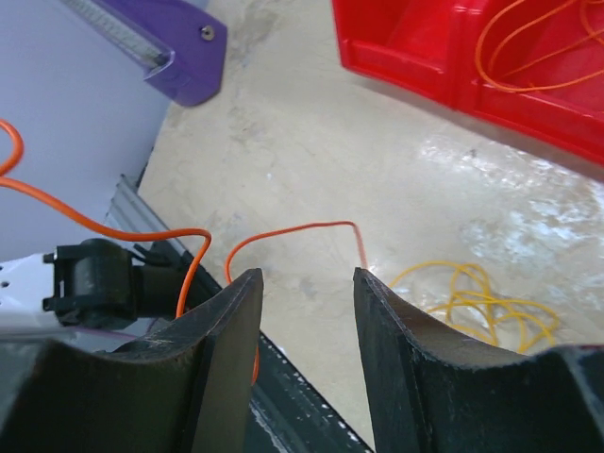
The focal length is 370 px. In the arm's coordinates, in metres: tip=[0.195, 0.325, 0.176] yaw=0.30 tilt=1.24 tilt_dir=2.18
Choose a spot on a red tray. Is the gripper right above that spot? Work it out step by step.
Red tray: pixel (416, 44)
Going straight down, the gripper lands at: (454, 299)
Offset right in the image ~ -0.006 m
Offset up in the image ~ 0.212 m
Image right, in the arm's axes = (cos(yaw), sin(yaw)) = (cos(0.30), sin(0.30)) = (0.955, 0.296)
Image up, in the arm's axes = (-sin(yaw), cos(yaw)) = (-0.296, 0.955)
Move = offset right * image right + offset up * image up = -0.006 * (0.955, 0.296) + 0.212 * (-0.296, 0.955) = (-0.068, 0.201) m
New position = tip + move = (0.195, 0.325) + (-0.068, 0.201) = (0.127, 0.526) m
Distance to move = sqrt((-0.068)**2 + 0.201**2) = 0.212 m
Lined up (within 0.02 m)? 0.212 >= 0.02, so no
